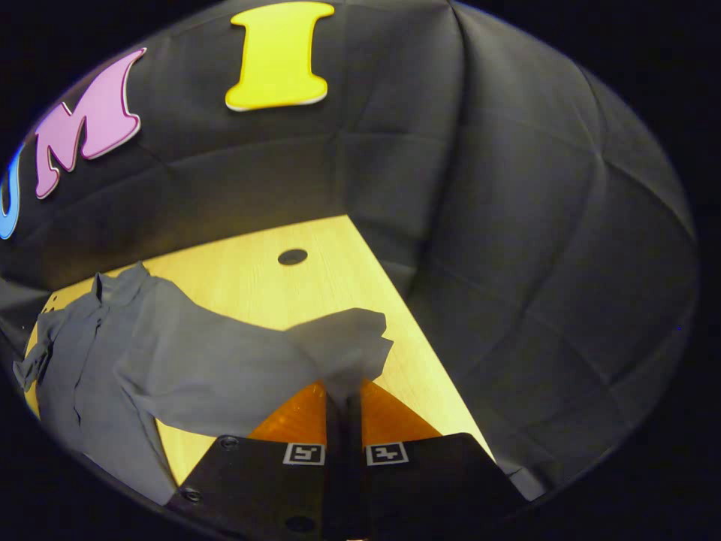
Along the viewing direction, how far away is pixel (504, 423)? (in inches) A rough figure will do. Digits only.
17

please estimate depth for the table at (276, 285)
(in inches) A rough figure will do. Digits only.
14

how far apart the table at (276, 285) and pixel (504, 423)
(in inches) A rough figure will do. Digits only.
27

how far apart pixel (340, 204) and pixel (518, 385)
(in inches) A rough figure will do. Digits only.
25

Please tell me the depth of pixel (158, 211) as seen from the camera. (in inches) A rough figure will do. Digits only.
13

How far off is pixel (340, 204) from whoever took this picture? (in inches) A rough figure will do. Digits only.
20

